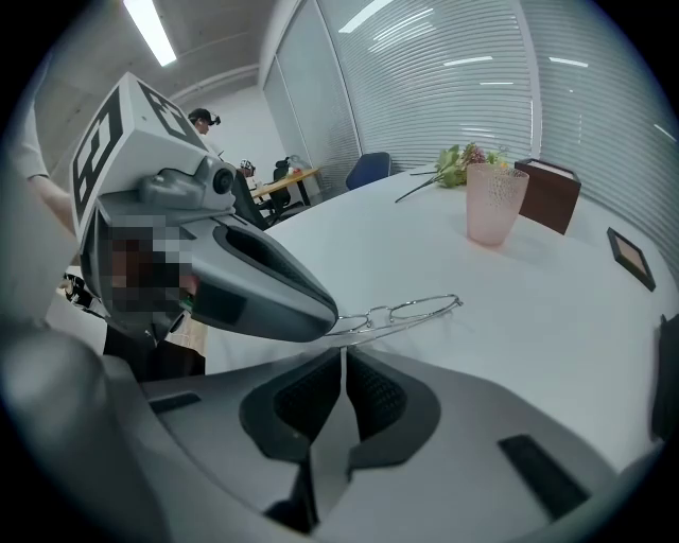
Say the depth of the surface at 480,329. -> 4.3 in
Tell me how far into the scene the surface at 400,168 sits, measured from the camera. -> 34.8 in
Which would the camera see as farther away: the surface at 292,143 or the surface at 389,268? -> the surface at 292,143
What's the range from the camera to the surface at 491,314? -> 4.5 in
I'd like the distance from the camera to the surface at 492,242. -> 6.4 in
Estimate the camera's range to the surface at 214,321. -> 2.4 in
